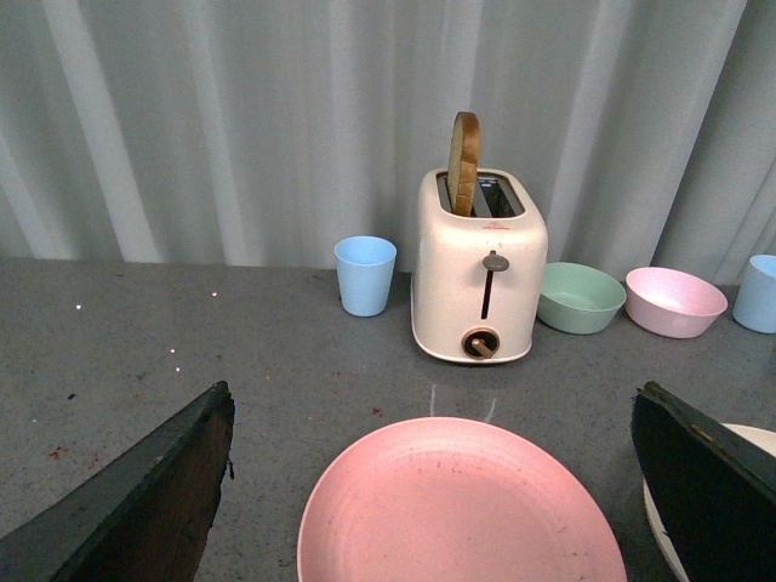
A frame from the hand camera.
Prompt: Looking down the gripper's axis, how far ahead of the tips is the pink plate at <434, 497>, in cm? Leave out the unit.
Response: 19.0

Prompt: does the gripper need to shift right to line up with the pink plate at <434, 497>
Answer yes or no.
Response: yes

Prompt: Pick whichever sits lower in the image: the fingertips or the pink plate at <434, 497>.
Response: the pink plate at <434, 497>

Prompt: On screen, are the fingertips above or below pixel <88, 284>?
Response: below

